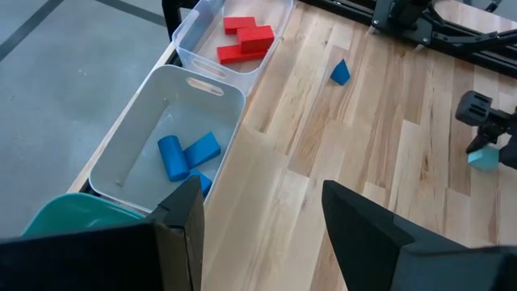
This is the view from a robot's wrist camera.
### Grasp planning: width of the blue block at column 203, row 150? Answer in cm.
~3.4 cm

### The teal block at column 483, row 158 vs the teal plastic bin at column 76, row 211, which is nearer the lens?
the teal plastic bin

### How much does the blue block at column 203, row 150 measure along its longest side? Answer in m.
~0.054 m

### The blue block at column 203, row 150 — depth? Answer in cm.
~39.3 cm

